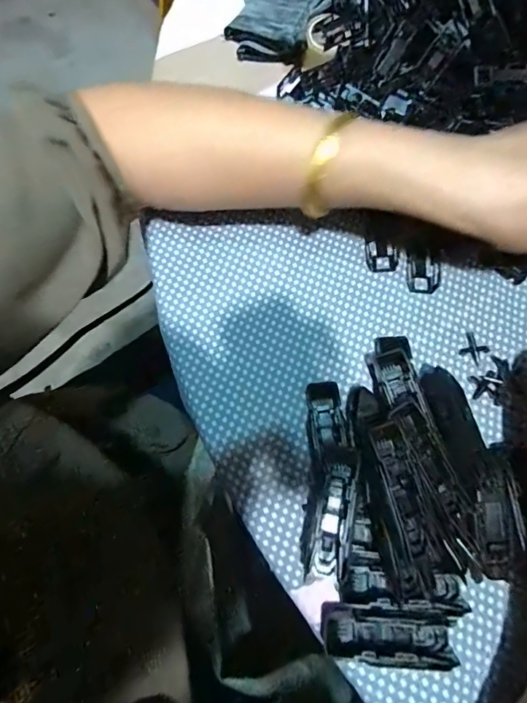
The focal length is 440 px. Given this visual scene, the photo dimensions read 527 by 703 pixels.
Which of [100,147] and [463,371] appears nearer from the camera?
[100,147]

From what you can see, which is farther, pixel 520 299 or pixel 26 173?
pixel 520 299

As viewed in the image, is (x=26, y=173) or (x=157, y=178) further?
(x=157, y=178)

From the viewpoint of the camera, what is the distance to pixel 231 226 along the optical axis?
303mm

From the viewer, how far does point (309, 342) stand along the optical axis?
28.6 cm

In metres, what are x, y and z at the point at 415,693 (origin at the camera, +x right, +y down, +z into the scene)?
(0.077, 0.170, 0.248)

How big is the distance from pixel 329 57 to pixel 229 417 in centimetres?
27.8

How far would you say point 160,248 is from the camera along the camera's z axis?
30.2cm

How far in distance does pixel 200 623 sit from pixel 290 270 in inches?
13.47

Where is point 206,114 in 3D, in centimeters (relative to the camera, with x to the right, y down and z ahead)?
(-3.1, -13.1, 22.4)

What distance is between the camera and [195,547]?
1.481 feet

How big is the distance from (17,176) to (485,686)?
341mm

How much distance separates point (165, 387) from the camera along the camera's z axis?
1.759 feet

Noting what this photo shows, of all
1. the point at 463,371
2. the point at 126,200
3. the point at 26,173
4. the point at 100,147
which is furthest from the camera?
the point at 463,371

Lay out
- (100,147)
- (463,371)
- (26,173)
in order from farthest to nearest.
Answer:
(463,371)
(100,147)
(26,173)

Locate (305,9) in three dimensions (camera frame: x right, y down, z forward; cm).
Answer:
(3.3, -26.8, 31.0)

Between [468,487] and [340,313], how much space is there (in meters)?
0.122

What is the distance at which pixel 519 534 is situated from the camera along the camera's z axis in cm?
24.8

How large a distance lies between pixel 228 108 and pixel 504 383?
231mm

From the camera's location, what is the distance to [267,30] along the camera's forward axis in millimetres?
317

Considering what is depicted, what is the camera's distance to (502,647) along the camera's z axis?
0.829ft

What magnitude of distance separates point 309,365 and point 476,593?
15.1 centimetres

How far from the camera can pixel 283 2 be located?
31.8 cm
